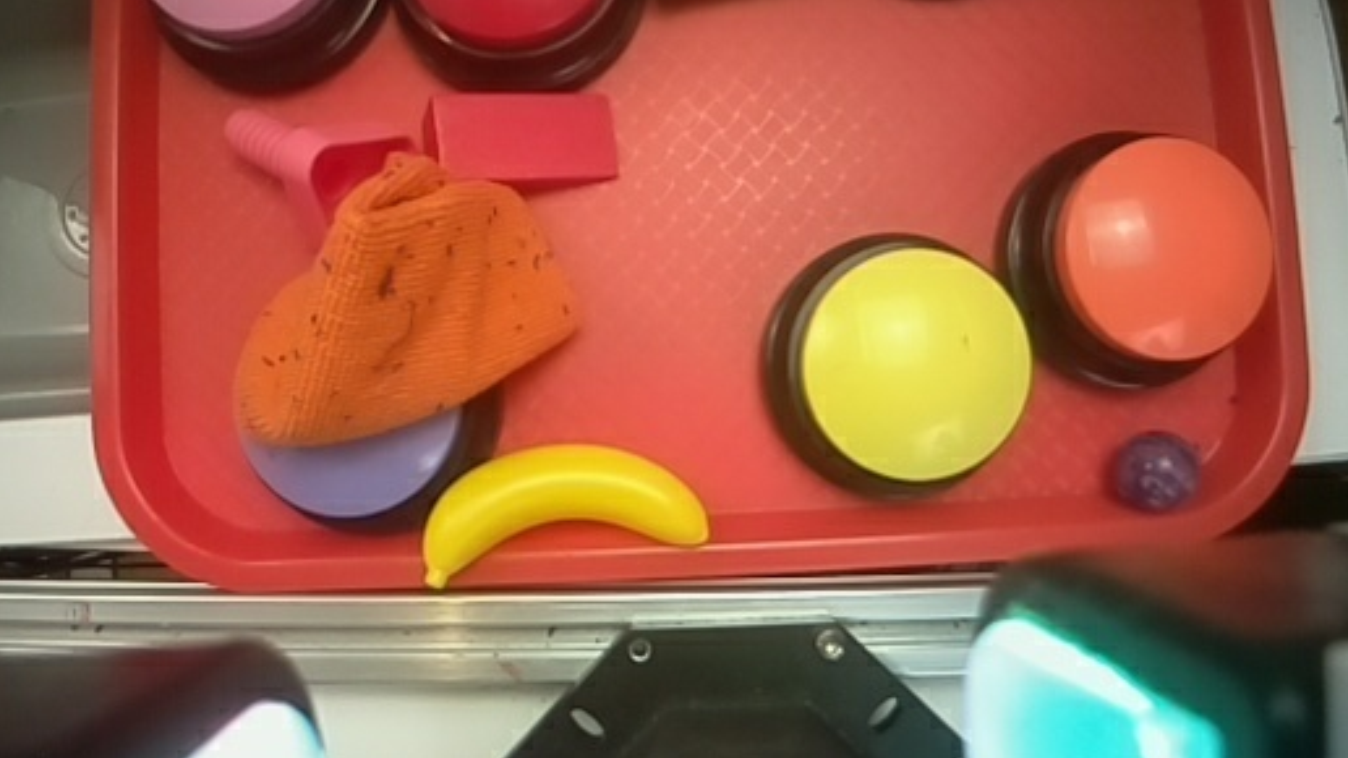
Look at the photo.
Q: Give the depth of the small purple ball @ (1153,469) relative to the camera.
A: 28.0 centimeters
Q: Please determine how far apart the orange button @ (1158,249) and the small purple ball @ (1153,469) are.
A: 7.2 centimeters
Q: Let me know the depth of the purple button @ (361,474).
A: 26.2 centimeters
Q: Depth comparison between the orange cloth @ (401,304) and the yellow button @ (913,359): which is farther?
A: The yellow button
